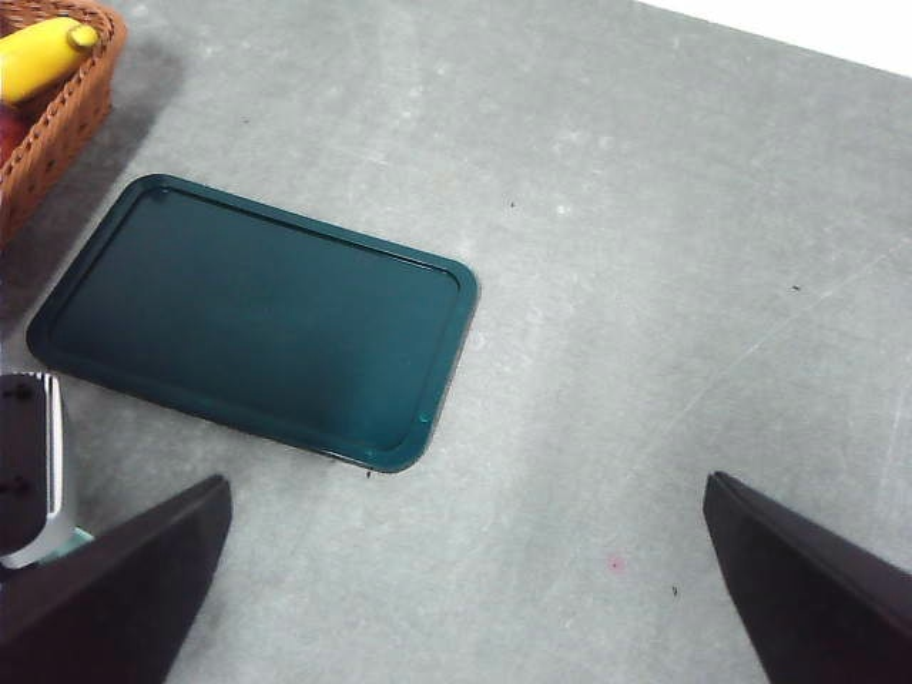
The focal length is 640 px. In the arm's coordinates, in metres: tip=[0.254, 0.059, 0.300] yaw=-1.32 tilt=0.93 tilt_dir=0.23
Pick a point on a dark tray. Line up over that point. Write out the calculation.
Dark tray: at (230, 309)
Spot straight below the gripper: (448, 658)
Error right in the image ≈ -0.154 m
Error up in the image ≈ 0.209 m
Image right, in the arm's axes = (cos(yaw), sin(yaw)) = (cos(-1.32), sin(-1.32)) = (0.248, -0.969)
Image up, in the arm's axes = (-sin(yaw), cos(yaw)) = (0.969, 0.248)
Move = error right * image right + error up * image up = -0.154 * (0.248, -0.969) + 0.209 * (0.969, 0.248) = (0.164, 0.201) m
Goal = tip + move = (0.254, 0.059) + (0.164, 0.201) = (0.418, 0.260) m
Distance to move = sqrt(0.164^2 + 0.201^2) = 0.259 m
Lined up already (within 0.02 m)? 0.259 >= 0.02, so no
